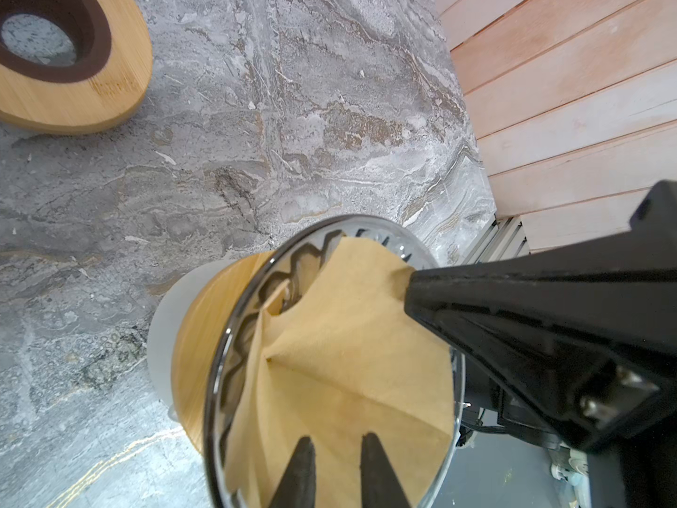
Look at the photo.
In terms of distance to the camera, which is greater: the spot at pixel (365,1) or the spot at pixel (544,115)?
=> The spot at pixel (544,115).
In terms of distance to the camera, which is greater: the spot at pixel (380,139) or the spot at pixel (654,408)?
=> The spot at pixel (380,139).
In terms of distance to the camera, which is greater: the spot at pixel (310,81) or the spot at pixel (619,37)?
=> The spot at pixel (619,37).
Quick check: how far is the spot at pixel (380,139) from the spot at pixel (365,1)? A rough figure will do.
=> About 0.14 meters.
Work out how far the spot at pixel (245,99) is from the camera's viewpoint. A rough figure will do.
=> About 0.25 meters.
